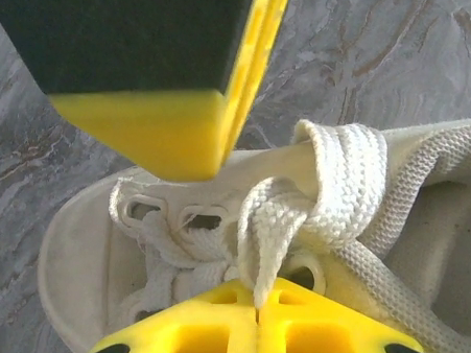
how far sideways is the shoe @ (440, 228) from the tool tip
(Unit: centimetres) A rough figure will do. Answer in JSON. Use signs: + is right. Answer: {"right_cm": 4}
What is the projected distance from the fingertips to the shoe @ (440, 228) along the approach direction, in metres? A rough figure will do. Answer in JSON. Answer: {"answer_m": 0.01}
